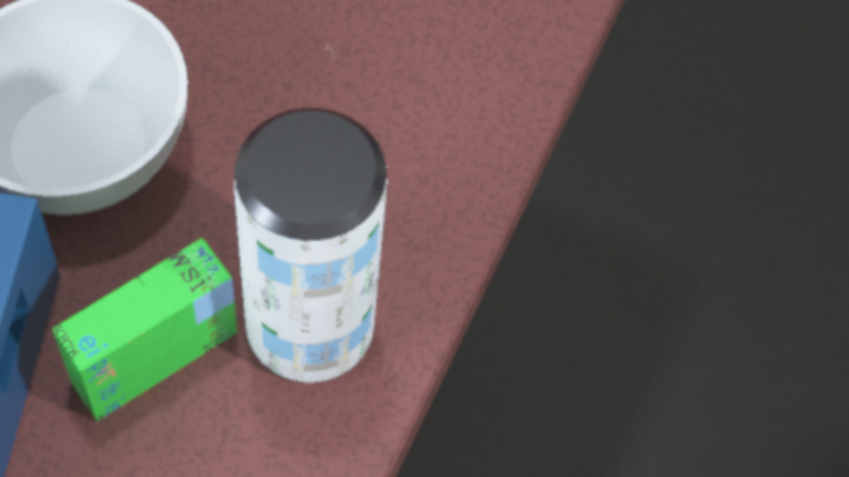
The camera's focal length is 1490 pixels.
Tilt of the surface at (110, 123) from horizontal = 0 deg
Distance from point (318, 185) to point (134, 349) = 117 millimeters
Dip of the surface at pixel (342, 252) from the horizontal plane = 90 deg
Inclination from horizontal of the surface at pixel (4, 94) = 58 deg
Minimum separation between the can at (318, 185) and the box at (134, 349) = 4 millimeters
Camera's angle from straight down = 28 deg
